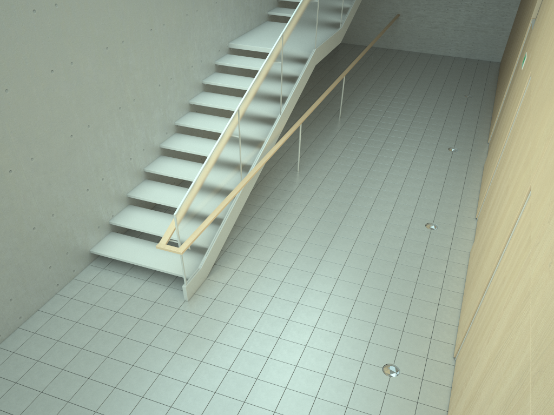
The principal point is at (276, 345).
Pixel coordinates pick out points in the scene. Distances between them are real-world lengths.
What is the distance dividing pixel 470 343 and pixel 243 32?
23.8ft

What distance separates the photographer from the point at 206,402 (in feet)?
15.0

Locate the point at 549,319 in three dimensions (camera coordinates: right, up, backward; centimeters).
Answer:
(129, 12, -218)

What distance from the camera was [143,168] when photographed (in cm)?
662

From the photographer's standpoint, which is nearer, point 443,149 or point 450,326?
point 450,326

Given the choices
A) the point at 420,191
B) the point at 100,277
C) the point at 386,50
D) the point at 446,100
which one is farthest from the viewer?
the point at 386,50

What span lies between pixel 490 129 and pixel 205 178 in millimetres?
6868

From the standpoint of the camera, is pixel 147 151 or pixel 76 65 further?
pixel 147 151

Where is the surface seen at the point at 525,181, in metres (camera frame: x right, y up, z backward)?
(2.06, 1.35, -3.81)

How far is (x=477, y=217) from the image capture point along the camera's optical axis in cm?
702

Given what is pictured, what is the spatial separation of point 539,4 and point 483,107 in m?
3.03

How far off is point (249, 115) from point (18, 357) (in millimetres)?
3996

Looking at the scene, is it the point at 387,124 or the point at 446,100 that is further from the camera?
the point at 446,100

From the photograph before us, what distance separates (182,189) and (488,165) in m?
4.90

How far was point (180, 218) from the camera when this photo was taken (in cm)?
493

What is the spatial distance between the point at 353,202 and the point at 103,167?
374cm

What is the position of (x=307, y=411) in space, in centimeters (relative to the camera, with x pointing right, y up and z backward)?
(30, -66, -452)

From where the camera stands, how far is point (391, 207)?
725 centimetres

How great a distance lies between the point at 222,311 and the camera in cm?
550

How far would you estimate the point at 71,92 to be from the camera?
504 cm

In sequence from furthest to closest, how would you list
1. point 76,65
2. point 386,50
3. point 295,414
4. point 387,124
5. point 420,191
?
1. point 386,50
2. point 387,124
3. point 420,191
4. point 76,65
5. point 295,414

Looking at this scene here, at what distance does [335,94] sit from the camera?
10802 mm

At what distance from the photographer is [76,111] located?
5167 millimetres
